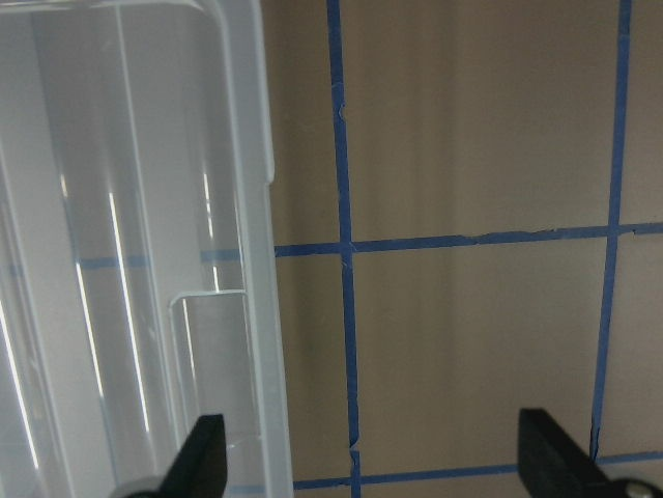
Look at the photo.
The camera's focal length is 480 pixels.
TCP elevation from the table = 26.8 cm
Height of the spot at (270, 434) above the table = 19.8 cm
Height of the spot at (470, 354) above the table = 0.0 cm
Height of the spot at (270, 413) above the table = 19.7 cm
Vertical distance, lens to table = 40.8 cm
